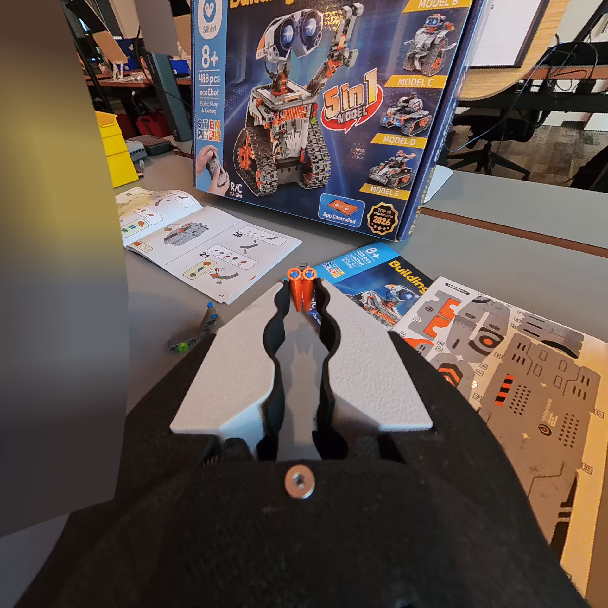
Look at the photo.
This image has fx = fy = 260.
The surface at (537, 355) is at a depth of 0.185m.
The camera's distance to the surface at (258, 386) comes out to 0.074m.
The distance from the camera to the surface at (331, 259) exceeds that to the surface at (357, 401) by 0.213m.
The camera is separated from the surface at (228, 312) by 0.237m.
The range from the camera to the surface at (380, 236) is 0.265m.
The distance from the camera to the surface at (141, 410) is 0.068m.
distance from the surface at (141, 410) to the surface at (331, 259) is roughly 0.240m
